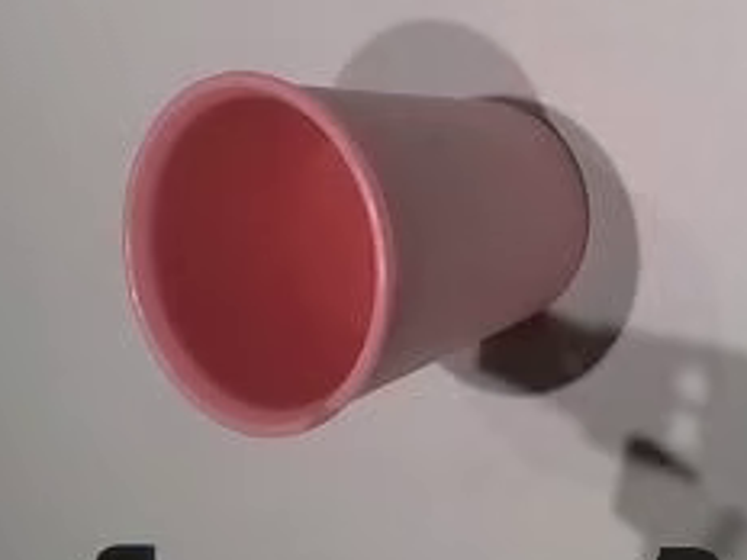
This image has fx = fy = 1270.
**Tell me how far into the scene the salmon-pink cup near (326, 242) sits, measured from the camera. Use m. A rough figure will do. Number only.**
0.28

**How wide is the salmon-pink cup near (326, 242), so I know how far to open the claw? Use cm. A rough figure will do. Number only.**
6

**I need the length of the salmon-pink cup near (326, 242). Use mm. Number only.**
94

